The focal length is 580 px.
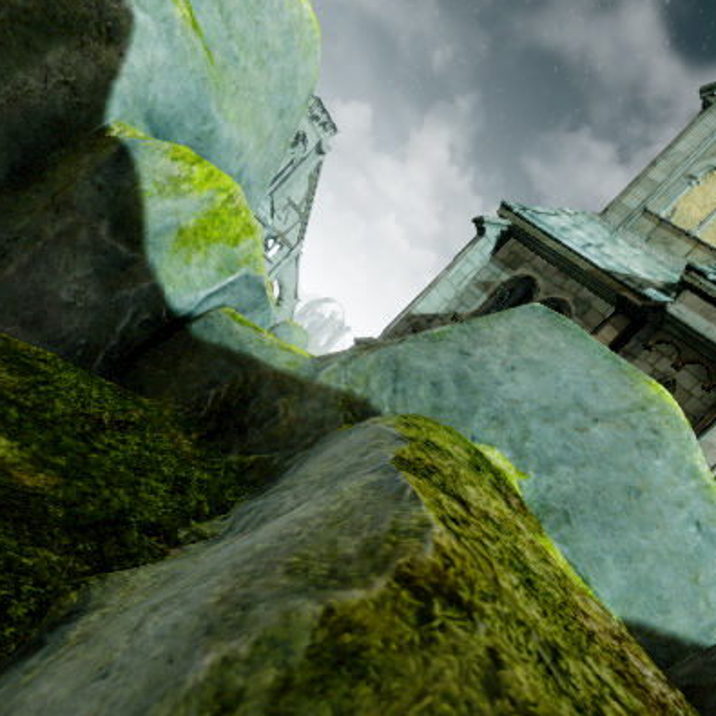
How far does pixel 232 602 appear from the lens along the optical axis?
68 cm

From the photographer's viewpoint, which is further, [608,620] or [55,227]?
[55,227]

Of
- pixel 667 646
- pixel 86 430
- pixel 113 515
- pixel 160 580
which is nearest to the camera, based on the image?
pixel 160 580

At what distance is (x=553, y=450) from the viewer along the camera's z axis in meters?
2.38

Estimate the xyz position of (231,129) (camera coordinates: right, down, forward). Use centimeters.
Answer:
(-75, -132, 353)

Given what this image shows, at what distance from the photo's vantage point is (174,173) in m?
2.81

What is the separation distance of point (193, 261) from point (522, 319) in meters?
1.55

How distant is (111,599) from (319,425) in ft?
4.76

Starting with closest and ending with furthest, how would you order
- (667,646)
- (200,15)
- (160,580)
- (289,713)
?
(289,713) → (160,580) → (667,646) → (200,15)

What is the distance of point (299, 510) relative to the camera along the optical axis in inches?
40.7

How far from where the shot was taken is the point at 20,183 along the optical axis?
2.67m

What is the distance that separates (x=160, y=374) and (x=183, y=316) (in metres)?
0.31

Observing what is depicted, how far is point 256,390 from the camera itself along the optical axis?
2.60 metres

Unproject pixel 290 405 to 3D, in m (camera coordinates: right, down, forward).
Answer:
(-0.30, 0.22, 2.54)

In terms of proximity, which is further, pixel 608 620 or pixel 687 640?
pixel 687 640

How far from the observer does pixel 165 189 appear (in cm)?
275

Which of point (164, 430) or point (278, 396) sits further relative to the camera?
point (278, 396)

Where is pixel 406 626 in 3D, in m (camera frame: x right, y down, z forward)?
(0.05, 0.30, 0.63)

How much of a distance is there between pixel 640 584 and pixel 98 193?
9.06 ft

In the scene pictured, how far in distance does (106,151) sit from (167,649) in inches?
104

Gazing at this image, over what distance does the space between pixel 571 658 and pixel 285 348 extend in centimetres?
222

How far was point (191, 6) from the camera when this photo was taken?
315 cm

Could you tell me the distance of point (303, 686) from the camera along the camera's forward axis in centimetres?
53
